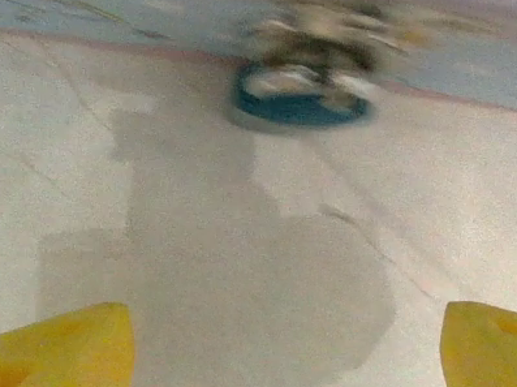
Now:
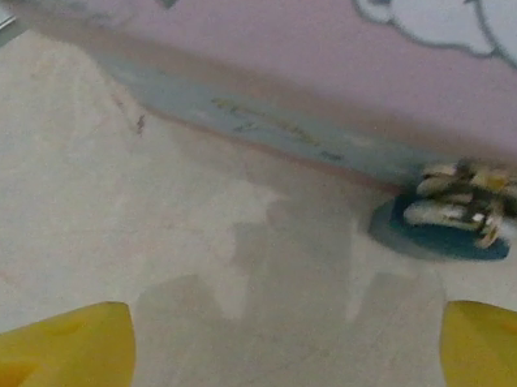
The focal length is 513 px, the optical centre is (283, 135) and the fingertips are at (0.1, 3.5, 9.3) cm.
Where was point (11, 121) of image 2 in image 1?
out of view
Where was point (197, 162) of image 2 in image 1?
out of view
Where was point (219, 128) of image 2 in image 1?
out of view
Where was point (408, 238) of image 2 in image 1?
[266, 118]
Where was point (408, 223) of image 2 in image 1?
[256, 98]
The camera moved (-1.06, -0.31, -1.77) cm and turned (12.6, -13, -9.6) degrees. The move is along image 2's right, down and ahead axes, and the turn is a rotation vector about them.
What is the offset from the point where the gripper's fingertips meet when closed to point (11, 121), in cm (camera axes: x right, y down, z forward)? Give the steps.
In image 1: out of view, so can't triangulate
Estimated depth: about 13.6 cm
Right of the camera = (x - centre x) * depth / focal length = (11 - 283) * 13.6 / 513 = -7.2 cm
Down from the camera = (y - centre y) * depth / focal length = (121 - 135) * 13.6 / 513 = -0.4 cm
From the fingertips = (right, down, depth) - fingertips = (-7.2, -0.4, 13.6) - (0.1, 3.5, 9.3) = (-7.3, -3.9, 4.3) cm
Would the fingertips close on that exact spot? no
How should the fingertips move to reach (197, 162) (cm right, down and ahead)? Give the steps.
In image 1: out of view, so can't triangulate
Estimated depth: about 13.3 cm
Right of the camera = (x - centre x) * depth / focal length = (197 - 283) * 13.3 / 513 = -2.2 cm
Down from the camera = (y - centre y) * depth / focal length = (162 - 135) * 13.3 / 513 = 0.7 cm
From the fingertips = (right, down, depth) - fingertips = (-2.2, 0.7, 13.3) - (0.1, 3.5, 9.3) = (-2.3, -2.8, 4.0) cm
Would the fingertips close on that exact spot? no
